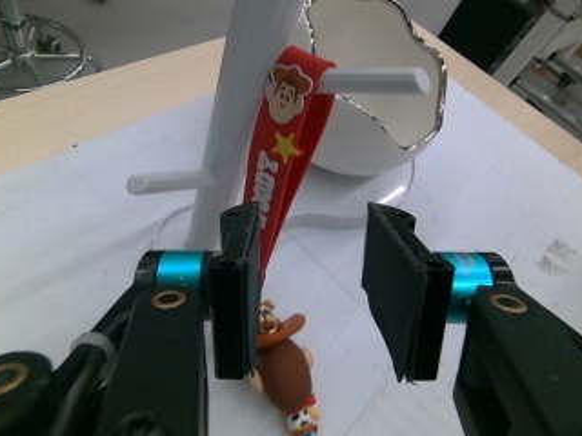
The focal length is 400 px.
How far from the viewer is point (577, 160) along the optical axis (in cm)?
47.9

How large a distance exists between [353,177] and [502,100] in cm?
32.3

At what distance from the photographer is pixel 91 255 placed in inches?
8.54

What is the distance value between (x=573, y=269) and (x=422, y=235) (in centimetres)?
14.3

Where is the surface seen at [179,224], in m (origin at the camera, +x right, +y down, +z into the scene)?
(-0.066, 0.004, 0.230)

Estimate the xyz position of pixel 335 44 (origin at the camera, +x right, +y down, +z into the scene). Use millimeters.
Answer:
(33, -129, 294)

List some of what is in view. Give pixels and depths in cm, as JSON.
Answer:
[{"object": "white peg stand", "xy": [253, 109], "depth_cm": 14.0}, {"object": "white eggshell-shaped bowl", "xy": [401, 118], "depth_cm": 29.2}, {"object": "red cartoon strap", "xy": [280, 155], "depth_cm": 12.5}]

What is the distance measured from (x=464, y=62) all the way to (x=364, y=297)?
427mm

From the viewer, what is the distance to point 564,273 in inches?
13.08

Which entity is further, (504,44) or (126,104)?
(504,44)

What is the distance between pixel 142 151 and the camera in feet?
0.877

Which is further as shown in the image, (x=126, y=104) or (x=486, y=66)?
(x=486, y=66)

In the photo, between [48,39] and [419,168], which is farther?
[48,39]

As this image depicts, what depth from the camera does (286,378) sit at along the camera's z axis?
7.52 inches

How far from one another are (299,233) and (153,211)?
0.096 metres

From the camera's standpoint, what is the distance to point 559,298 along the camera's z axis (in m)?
0.314

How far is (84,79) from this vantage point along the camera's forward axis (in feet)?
1.027

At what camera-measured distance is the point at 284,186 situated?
129 millimetres
